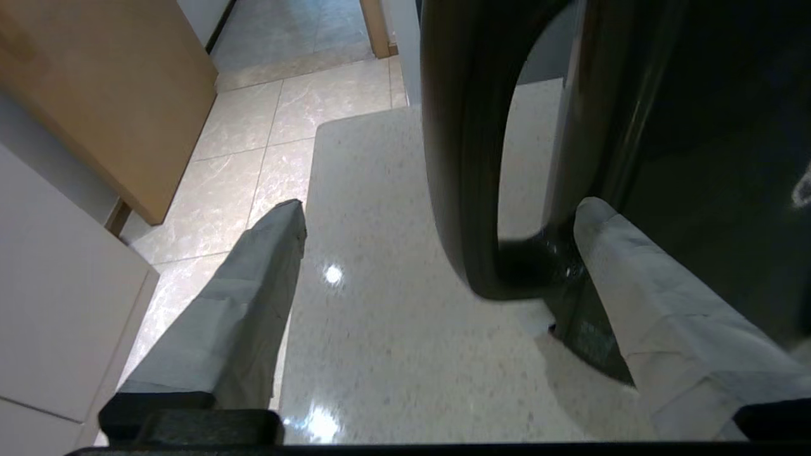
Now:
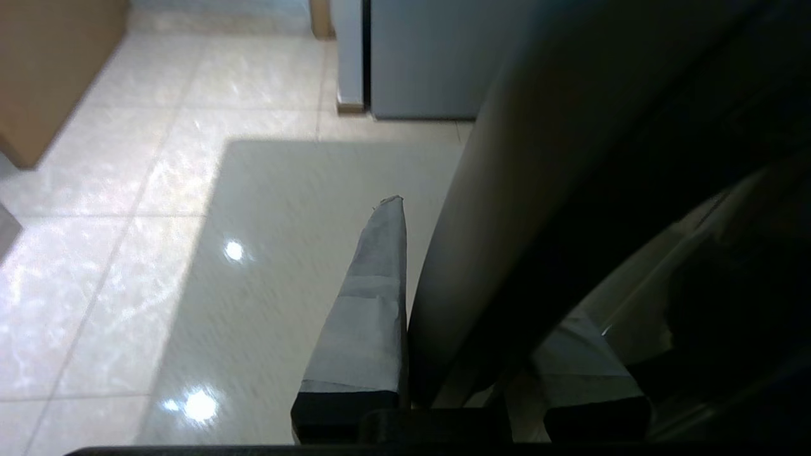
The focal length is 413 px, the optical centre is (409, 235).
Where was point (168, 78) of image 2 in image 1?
[254, 125]
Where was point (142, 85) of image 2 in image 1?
[234, 135]
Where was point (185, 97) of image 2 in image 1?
[270, 137]
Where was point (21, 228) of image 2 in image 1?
[158, 274]
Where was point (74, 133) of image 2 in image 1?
[187, 188]
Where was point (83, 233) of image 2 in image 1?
[205, 271]
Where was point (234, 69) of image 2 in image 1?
[308, 103]
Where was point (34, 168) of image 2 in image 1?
[162, 223]
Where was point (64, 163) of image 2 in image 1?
[182, 215]
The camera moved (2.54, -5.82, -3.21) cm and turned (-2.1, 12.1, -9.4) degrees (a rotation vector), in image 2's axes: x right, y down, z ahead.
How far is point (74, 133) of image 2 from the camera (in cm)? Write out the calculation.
Match in image 1: (187, 188)
Lens distortion: small
Without the rotation = (187, 188) rotated by (2.1, -12.1, 9.4) degrees = (71, 115)
Parallax in y = 115 − 133 = -18 px
Pixels from centre = 115 − 235 = -120 px
Depth = (focal length × move down − pixels from centre × move ahead) ÷ parallax = (413 × (-5.82) − (-120) × (-3.21)) ÷ (-18) = (-2403.66 − 385.2) ÷ (-18) = -2788.86 ÷ (-18) = 154.9 cm
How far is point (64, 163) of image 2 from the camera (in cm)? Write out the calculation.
Match in image 1: (182, 215)
Lens distortion: small
Without the rotation = (182, 215) rotated by (2.1, -12.1, 9.4) degrees = (60, 145)
Parallax in y = 145 − 163 = -18 px
Pixels from centre = 145 − 235 = -90 px
Depth = (focal length × move down − pixels from centre × move ahead) ÷ parallax = (413 × (-5.82) − (-90) × (-3.21)) ÷ (-18) = (-2403.66 − 288.9) ÷ (-18) = -2692.56 ÷ (-18) = 149.6 cm
